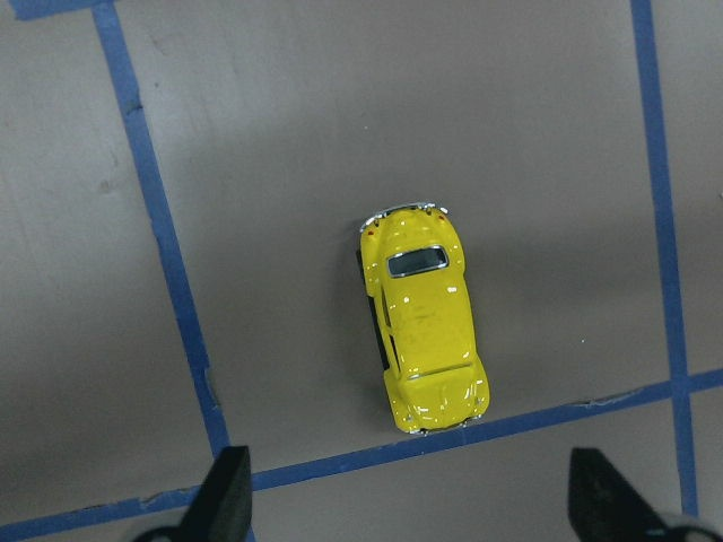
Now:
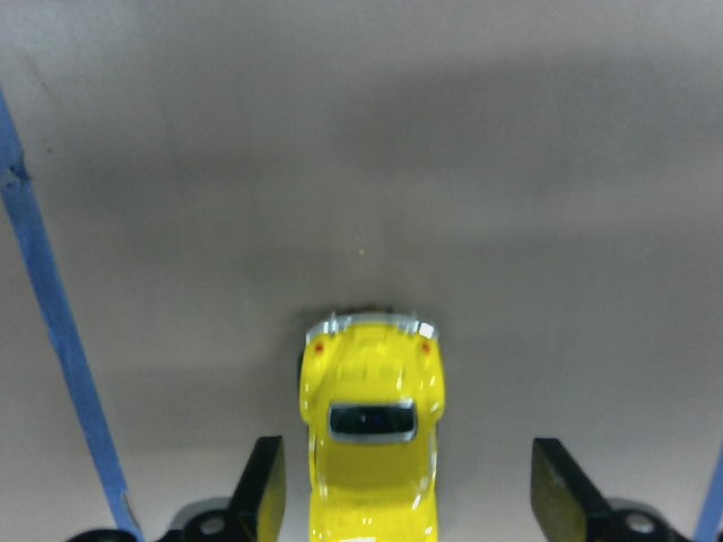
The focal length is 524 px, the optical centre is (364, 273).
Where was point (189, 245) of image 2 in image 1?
[249, 142]
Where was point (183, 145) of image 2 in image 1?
[243, 70]
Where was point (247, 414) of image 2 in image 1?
[300, 279]
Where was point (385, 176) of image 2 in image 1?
[375, 74]
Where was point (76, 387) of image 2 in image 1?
[170, 272]
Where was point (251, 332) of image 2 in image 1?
[297, 205]
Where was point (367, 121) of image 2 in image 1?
[358, 38]
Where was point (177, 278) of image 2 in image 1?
[243, 168]
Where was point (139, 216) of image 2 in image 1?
[215, 124]
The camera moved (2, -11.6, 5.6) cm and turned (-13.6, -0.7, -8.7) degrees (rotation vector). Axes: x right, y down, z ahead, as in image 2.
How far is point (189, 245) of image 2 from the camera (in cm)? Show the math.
Same point in image 1: (249, 142)
Lens distortion: small
With the camera's turn undone = (249, 142) rotated by (13.6, 0.7, 8.7) degrees = (278, -18)
Disparity in y = -18 - 245 = -263 px
Pixels from centre = -18 - 273 = -291 px
Depth = (focal length * move down - pixels from centre * move ahead) / disparity = (524 * (-11.6) - (-291) * 5.6) / (-263) = (-6078.4 - (-1629.6)) / (-263) = -4448.8 / (-263) = 16.9 cm
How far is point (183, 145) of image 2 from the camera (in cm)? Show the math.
Same point in image 1: (243, 70)
Lens distortion: small
With the camera's turn undone = (243, 70) rotated by (13.6, 0.7, 8.7) degrees = (280, -109)
Disparity in y = -109 - 145 = -254 px
Pixels from centre = -109 - 273 = -382 px
Depth = (focal length * move down - pixels from centre * move ahead) / disparity = (524 * (-11.6) - (-382) * 5.6) / (-254) = (-6078.4 - (-2139.2)) / (-254) = -3939.2 / (-254) = 15.5 cm
